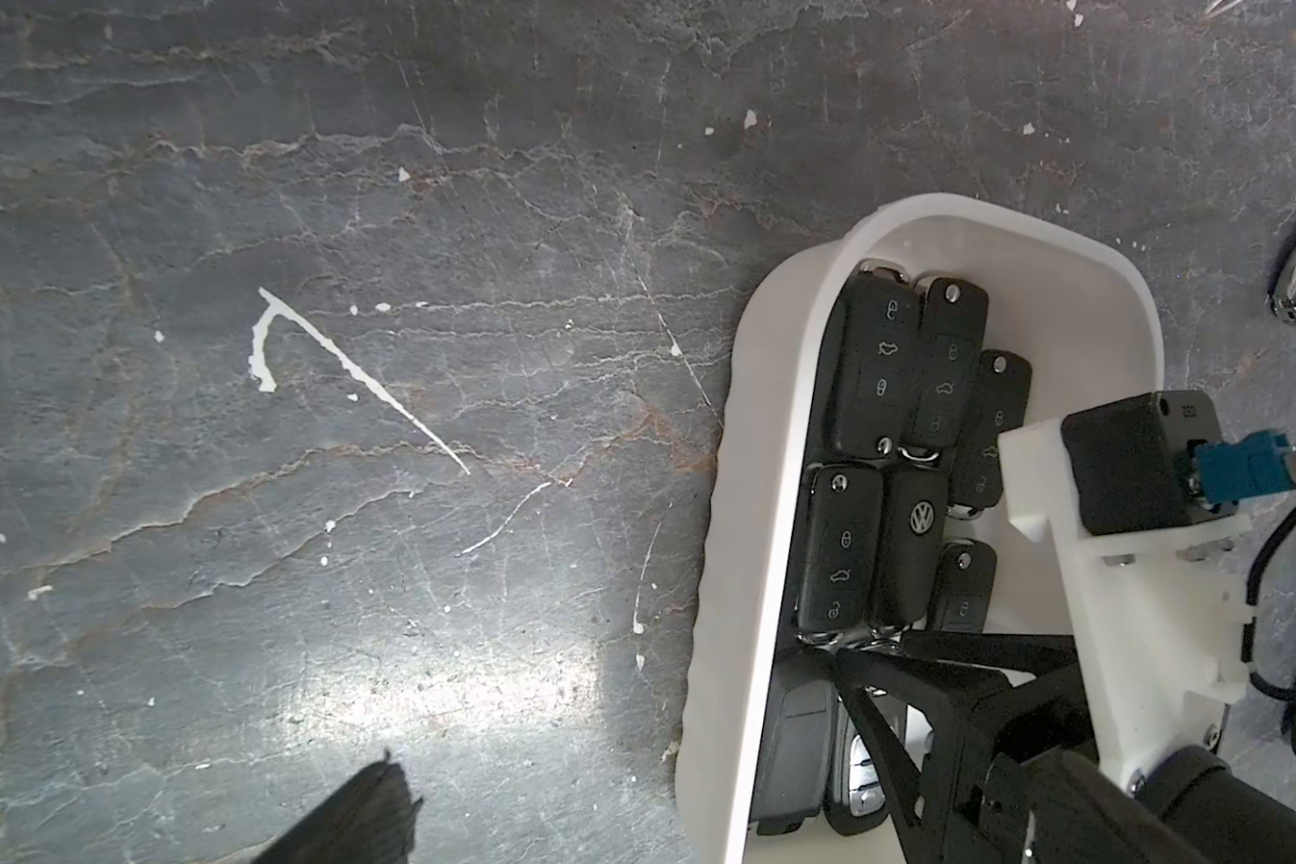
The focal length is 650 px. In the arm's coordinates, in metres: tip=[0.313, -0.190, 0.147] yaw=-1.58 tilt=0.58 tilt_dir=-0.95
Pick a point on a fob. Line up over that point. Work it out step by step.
Fob: at (1003, 380)
Spot straight below the gripper: (534, 550)
Gap right in the image ≈ 0.189 m
Gap up in the image ≈ 0.047 m
Image right, in the arm's axes = (cos(yaw), sin(yaw)) = (cos(-1.58), sin(-1.58)) = (-0.009, -1.000)
Image up, in the arm's axes = (-sin(yaw), cos(yaw)) = (1.000, -0.009)
Move = gap right × image right + gap up × image up = 0.189 × (-0.009, -1.000) + 0.047 × (1.000, -0.009) = (0.045, -0.189) m
New position = tip + move = (0.313, -0.190) + (0.045, -0.189) = (0.358, -0.379) m
Distance to move = √(0.045² + (-0.189)²) = 0.194 m
Lined up before the move (within 0.02 m)? 0.194 ≥ 0.02, so no
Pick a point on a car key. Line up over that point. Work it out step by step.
Car key: at (849, 489)
Spot straight below the gripper: (534, 550)
Gap right in the image ≈ 0.112 m
Gap up in the image ≈ 0.010 m
Image right, in the arm's axes = (cos(yaw), sin(yaw)) = (cos(-1.58), sin(-1.58)) = (-0.009, -1.000)
Image up, in the arm's axes = (-sin(yaw), cos(yaw)) = (1.000, -0.009)
Move = gap right × image right + gap up × image up = 0.112 × (-0.009, -1.000) + 0.010 × (1.000, -0.009) = (0.009, -0.112) m
New position = tip + move = (0.313, -0.190) + (0.009, -0.112) = (0.322, -0.302) m
Distance to move = √(0.009² + (-0.112)²) = 0.112 m
Lined up before the move (within 0.02 m)? 0.112 ≥ 0.02, so no
